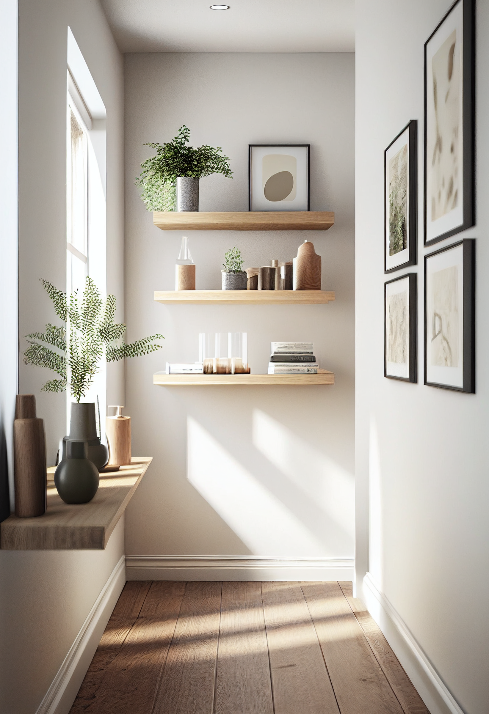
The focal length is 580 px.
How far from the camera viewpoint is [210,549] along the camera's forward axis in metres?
3.18

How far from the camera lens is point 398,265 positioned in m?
2.18

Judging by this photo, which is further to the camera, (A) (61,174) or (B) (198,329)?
(B) (198,329)

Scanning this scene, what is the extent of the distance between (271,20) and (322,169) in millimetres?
765

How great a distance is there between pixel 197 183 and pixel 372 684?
237 cm

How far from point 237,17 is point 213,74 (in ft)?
1.32

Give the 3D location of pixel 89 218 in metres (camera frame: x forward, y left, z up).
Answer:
(2.77, 0.73, 0.66)

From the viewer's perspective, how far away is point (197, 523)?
126 inches

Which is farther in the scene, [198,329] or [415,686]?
[198,329]

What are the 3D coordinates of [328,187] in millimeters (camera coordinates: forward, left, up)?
(3187, -460, 924)

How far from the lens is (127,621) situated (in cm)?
264

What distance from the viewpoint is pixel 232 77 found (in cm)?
317

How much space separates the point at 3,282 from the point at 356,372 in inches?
72.7

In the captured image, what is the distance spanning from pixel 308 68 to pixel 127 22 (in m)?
0.98

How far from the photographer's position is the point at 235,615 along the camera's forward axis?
2.71 meters

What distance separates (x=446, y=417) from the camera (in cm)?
175

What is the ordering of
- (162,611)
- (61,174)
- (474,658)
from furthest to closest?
(162,611) > (61,174) > (474,658)

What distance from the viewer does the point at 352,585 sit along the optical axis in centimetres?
304

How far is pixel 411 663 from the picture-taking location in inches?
82.3

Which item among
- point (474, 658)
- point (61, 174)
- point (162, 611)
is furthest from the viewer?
point (162, 611)

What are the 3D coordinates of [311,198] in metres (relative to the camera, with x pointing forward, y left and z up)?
(3.20, -0.37, 0.87)

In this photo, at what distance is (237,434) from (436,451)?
149 centimetres

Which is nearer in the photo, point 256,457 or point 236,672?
point 236,672
